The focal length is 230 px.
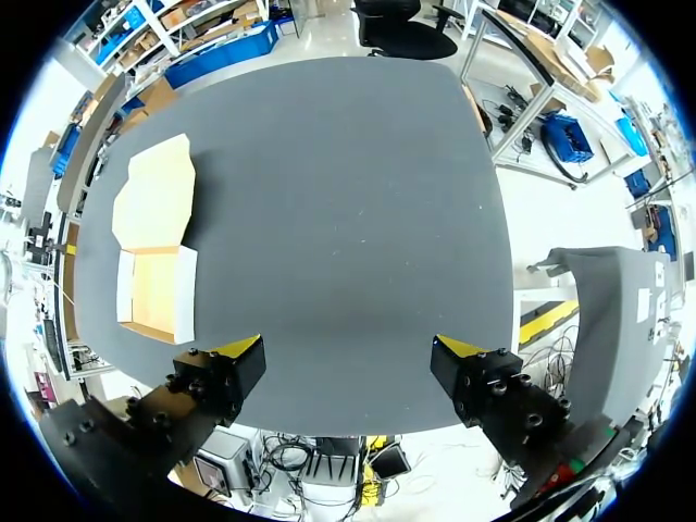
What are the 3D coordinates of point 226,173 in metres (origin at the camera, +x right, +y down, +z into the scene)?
(-0.202, -0.143, 0.314)

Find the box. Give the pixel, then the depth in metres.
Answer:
(156,291), 0.291 metres

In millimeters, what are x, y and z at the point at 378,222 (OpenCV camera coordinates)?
(36, -50, 288)

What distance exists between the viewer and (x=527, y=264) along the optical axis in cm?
97.4

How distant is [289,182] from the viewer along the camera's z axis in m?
0.304

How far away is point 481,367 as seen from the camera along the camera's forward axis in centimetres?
6.8

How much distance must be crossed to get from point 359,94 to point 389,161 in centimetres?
15.9

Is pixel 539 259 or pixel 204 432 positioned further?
pixel 539 259

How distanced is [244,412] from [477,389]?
334mm

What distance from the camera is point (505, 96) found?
3.351ft

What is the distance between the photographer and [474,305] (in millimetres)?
266

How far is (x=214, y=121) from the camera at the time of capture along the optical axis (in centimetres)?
33.9

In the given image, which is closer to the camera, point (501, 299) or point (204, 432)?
point (204, 432)

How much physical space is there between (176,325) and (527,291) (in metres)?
1.172

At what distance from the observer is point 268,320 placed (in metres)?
0.277

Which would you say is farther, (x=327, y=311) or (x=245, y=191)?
(x=245, y=191)

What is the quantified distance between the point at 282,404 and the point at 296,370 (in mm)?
60

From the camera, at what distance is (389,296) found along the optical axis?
274mm
